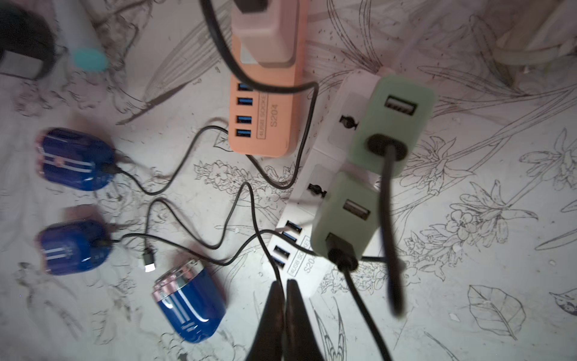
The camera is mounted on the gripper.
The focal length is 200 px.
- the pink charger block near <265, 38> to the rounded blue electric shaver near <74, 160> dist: 22.3 centimeters.
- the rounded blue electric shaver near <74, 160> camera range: 19.8 centimeters.
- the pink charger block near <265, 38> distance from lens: 10.3 centimeters.
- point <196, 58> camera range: 18.9 centimeters.
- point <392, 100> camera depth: 9.0 centimeters.
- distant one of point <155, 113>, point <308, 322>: Point <155, 113>.
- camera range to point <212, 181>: 20.1 centimeters.
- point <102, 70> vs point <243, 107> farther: Point <102, 70>.
